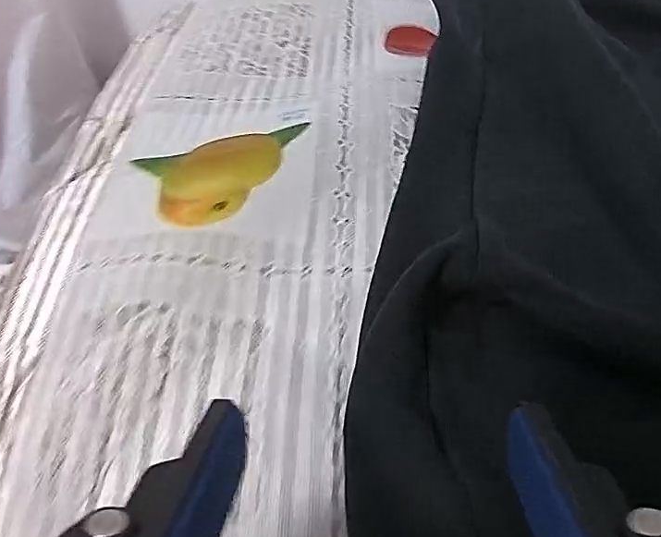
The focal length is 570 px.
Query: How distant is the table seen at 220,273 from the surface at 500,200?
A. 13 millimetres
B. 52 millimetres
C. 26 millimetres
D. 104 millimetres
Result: D
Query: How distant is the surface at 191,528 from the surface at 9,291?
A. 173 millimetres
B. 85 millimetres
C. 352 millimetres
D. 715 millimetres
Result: A
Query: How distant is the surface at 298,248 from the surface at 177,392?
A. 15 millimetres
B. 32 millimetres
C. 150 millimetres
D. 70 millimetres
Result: D
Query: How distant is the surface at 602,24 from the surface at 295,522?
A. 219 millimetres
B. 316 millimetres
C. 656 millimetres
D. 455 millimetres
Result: B
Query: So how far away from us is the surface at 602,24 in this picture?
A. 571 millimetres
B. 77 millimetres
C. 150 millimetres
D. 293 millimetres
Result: D
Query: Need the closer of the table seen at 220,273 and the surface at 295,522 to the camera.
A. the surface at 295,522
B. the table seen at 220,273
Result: A
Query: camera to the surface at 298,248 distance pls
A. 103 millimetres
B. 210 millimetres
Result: B
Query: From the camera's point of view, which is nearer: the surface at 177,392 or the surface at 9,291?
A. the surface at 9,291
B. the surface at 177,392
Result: B
